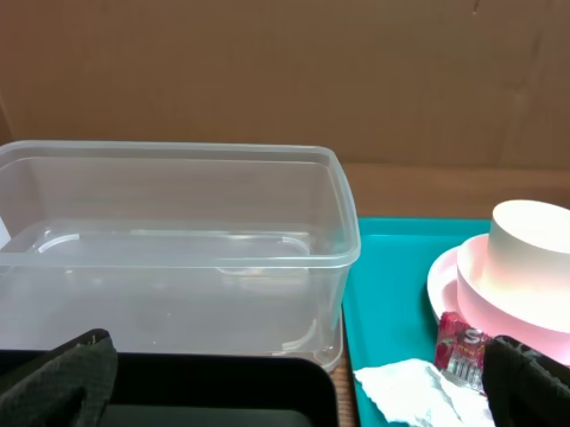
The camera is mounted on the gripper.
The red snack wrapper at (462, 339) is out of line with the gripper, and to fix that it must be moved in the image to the left.
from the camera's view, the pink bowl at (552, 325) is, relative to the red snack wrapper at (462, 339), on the right.
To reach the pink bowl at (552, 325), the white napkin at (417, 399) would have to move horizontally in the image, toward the right.
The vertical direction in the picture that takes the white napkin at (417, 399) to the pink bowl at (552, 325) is up.
